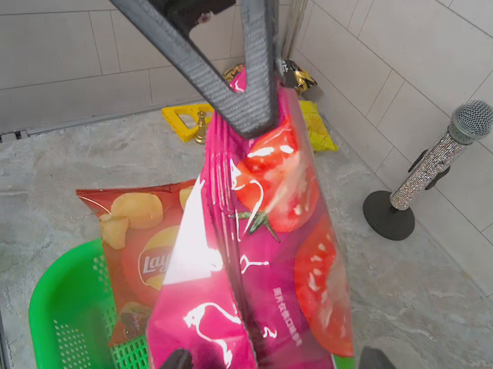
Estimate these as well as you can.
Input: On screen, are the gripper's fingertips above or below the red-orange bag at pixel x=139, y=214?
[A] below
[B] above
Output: [A] below
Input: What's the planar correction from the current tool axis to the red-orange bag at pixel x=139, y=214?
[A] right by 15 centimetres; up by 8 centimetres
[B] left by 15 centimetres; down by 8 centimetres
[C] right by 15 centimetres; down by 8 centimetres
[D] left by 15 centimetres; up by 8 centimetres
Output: [B] left by 15 centimetres; down by 8 centimetres
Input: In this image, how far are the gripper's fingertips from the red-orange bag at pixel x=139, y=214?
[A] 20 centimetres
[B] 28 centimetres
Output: [B] 28 centimetres
